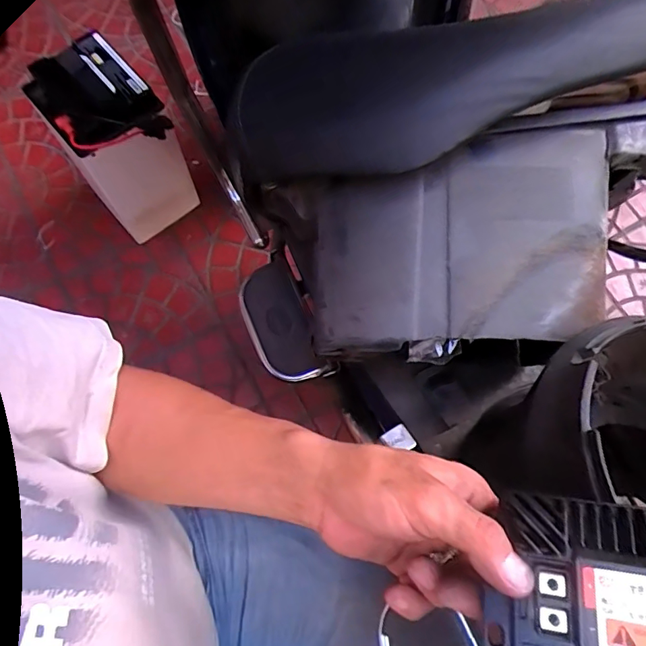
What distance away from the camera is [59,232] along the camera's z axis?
1.024 m

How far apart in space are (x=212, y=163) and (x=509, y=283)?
0.423 m

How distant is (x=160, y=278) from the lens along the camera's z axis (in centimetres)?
97.8

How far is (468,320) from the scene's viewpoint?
39.0 cm

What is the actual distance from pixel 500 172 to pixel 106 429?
1.284 ft

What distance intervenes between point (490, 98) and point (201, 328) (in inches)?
28.69

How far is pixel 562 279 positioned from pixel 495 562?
0.857 feet

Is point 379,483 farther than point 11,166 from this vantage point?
No

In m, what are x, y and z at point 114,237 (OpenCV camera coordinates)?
(-0.439, -0.180, 0.990)

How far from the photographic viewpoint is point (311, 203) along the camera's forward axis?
0.441 meters

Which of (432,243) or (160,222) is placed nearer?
(432,243)

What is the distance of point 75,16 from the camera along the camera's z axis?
1295 mm

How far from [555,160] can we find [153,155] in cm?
66.0

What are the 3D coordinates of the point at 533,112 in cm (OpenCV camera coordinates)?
(18.4, -18.4, 41.1)

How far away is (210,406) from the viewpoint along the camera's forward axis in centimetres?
35.8

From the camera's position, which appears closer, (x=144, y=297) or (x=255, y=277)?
(x=255, y=277)

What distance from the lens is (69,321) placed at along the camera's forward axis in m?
0.373

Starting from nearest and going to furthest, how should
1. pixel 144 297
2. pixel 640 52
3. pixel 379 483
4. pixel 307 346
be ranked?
1. pixel 379 483
2. pixel 640 52
3. pixel 307 346
4. pixel 144 297

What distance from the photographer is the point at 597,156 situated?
421 millimetres

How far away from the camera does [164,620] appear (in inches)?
14.73

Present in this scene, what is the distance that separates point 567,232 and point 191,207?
80.8cm

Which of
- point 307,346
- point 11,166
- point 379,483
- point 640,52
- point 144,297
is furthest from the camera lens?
point 11,166

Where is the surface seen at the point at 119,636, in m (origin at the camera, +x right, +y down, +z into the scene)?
(-0.140, 0.215, 0.322)
